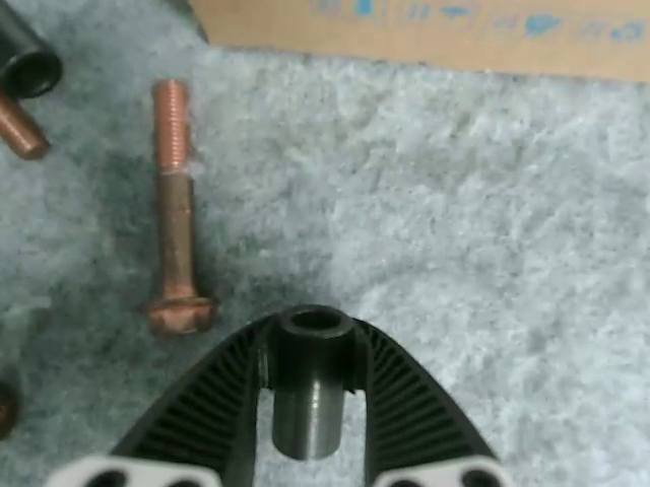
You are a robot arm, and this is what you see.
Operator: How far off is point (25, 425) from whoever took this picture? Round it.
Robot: 13 cm
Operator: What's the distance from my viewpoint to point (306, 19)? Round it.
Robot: 12 cm
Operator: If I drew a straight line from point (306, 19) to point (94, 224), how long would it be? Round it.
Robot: 8 cm
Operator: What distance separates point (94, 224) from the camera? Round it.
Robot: 13 cm
